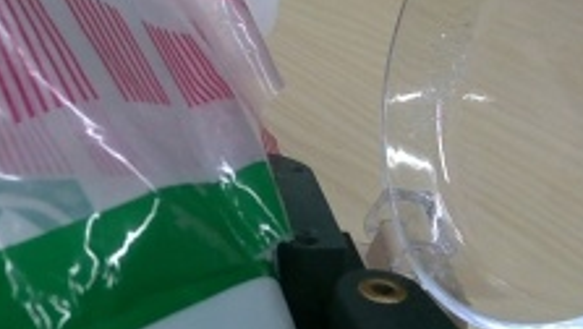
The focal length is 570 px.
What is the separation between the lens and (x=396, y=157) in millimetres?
125

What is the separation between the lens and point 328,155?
28.5 centimetres

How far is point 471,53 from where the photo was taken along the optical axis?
0.127 m

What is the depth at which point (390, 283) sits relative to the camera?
0.248 feet

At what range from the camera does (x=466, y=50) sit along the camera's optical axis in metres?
0.127

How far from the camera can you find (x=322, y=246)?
0.273ft

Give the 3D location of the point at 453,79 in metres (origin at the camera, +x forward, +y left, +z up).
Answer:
(0.128, -0.034, 0.018)

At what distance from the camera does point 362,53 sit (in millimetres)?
352

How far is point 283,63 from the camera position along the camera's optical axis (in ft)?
1.101

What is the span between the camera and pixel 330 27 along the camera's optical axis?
36.9 cm
